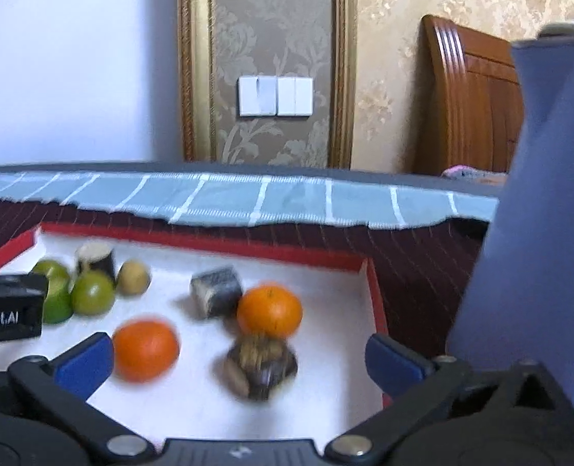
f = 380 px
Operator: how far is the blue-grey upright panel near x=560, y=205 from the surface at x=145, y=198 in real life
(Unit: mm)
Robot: 471
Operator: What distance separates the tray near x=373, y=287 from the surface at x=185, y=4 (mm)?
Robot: 727
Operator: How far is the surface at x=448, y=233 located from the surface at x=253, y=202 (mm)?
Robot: 246
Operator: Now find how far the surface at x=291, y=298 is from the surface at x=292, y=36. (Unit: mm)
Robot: 739
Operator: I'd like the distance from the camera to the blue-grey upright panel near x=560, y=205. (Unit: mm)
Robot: 152
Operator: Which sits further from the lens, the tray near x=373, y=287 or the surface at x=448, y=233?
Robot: surface at x=448, y=233
